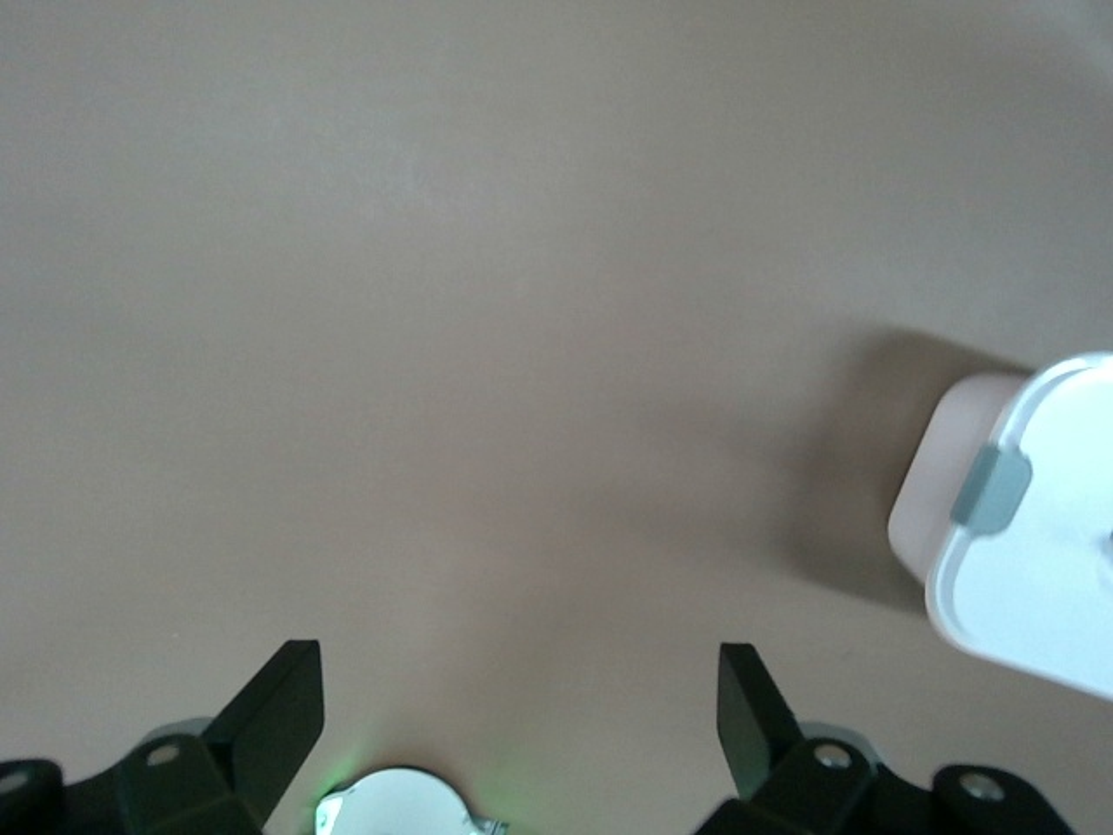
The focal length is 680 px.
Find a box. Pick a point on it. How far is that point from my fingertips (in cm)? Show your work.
Where the fingertips would meet: pixel (519, 679), depth ≈ 16.4 cm
Box: pixel (1025, 522), depth ≈ 49.3 cm
Ahead = object depth - fingertip depth = 49.3 - 16.4 = 32.9 cm
Right of the fingertips ≈ 35.2 cm
Down from the fingertips ≈ 1.0 cm
Distance = √(ahead² + right² + down²) = √(32.9² + 35.2² + 1.0²) = 48.2 cm
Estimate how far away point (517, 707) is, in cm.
70.3
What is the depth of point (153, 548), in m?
0.672
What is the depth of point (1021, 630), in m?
0.511
